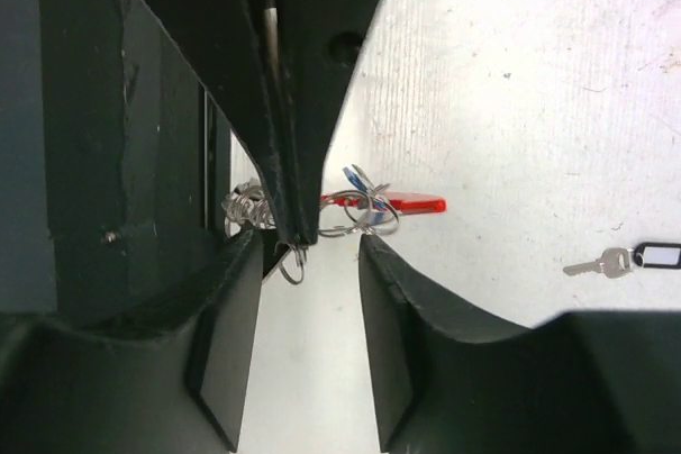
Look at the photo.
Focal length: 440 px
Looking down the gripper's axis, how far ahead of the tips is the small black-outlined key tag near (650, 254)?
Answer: Roughly 107 millimetres ahead of the tips.
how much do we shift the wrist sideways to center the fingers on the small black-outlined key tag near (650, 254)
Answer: 273 millimetres to the right or so.
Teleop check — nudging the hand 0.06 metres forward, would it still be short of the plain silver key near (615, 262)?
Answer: yes
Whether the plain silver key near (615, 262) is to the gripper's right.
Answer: yes
